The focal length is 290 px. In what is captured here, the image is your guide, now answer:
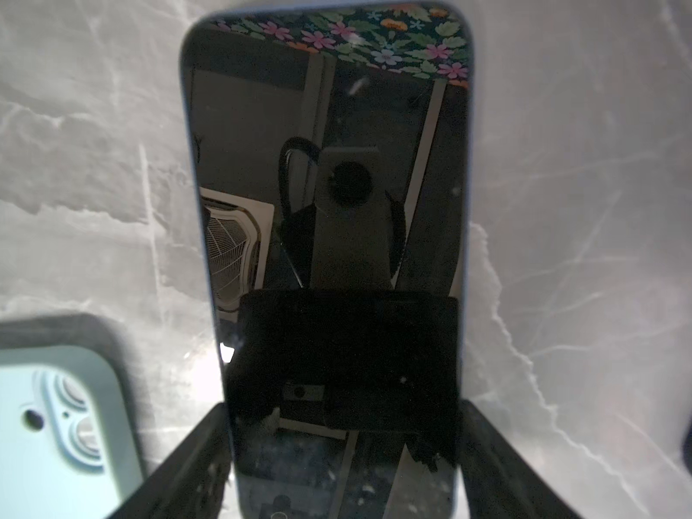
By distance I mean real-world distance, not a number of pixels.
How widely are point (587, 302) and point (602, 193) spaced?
1.20 inches

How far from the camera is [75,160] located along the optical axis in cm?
8.0

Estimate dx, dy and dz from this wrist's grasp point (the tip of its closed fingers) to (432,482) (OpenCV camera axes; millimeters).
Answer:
(29, 15, -5)

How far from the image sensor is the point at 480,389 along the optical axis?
0.314 feet

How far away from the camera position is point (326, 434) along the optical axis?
86mm

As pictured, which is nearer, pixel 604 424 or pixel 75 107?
pixel 75 107

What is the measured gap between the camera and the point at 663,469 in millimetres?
102

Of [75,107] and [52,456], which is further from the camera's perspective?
[52,456]

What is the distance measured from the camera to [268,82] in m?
0.076

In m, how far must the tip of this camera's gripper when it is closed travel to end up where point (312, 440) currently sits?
0.011

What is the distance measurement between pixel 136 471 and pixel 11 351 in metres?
0.053

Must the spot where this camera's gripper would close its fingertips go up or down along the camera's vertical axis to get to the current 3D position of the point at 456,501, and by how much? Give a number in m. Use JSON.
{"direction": "down", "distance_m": 0.024}

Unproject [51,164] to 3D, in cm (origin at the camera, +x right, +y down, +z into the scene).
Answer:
(-8.4, -2.6, 8.0)

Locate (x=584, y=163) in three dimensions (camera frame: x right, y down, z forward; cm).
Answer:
(6.7, -2.5, 8.2)

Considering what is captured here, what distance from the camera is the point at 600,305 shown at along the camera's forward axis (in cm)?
9.0

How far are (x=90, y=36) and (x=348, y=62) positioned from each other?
69 millimetres

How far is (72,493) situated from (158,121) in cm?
12.4

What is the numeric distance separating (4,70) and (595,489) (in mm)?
217

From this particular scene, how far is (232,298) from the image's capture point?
0.282 ft

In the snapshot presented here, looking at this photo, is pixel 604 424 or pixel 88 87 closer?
pixel 88 87

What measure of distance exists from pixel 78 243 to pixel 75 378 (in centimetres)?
3.8

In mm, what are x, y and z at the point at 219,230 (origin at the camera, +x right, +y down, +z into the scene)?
(-37, -8, 84)

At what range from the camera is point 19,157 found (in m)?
0.080

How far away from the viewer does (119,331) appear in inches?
3.58

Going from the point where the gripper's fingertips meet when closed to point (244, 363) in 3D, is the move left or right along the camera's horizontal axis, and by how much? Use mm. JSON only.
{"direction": "left", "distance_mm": 26}
